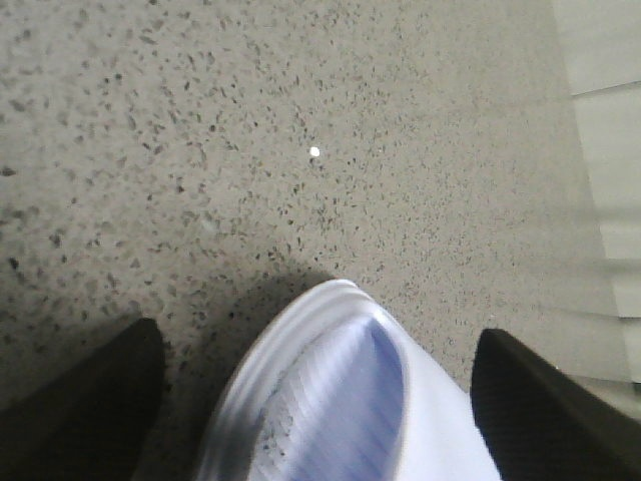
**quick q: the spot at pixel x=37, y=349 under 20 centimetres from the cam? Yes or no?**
Yes.

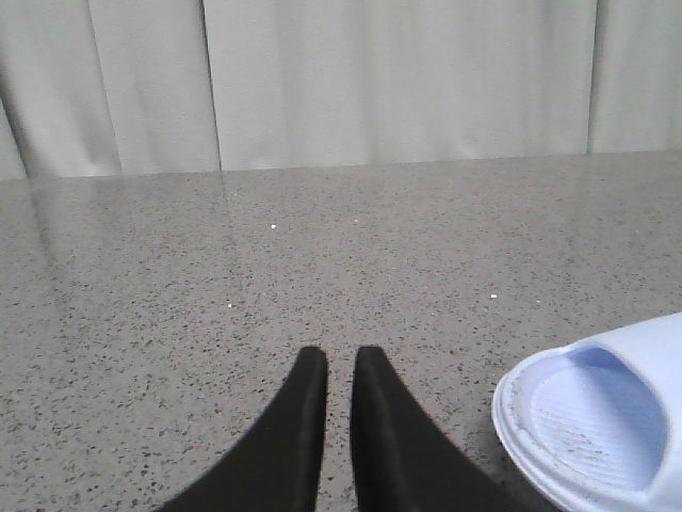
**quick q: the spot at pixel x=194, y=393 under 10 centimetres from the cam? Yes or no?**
No.

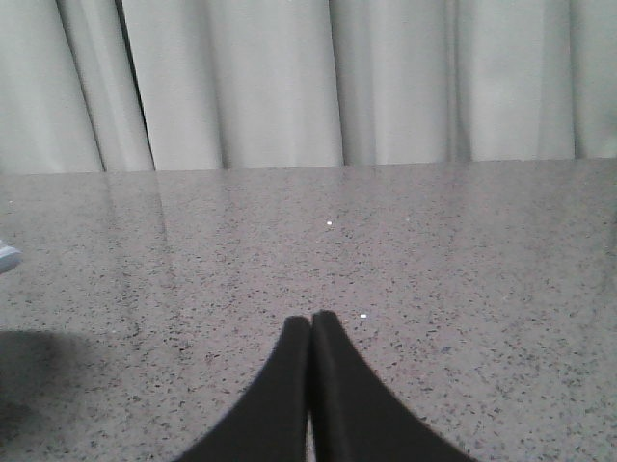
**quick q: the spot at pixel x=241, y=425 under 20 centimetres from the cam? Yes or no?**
Yes.

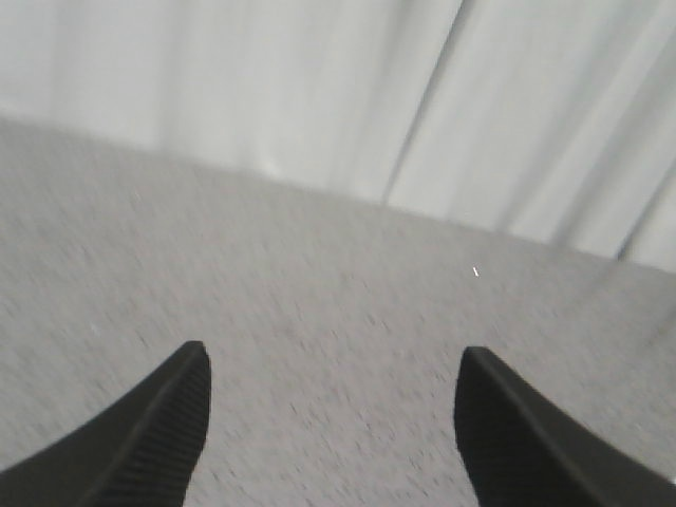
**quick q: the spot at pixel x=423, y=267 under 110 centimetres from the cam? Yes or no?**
Yes.

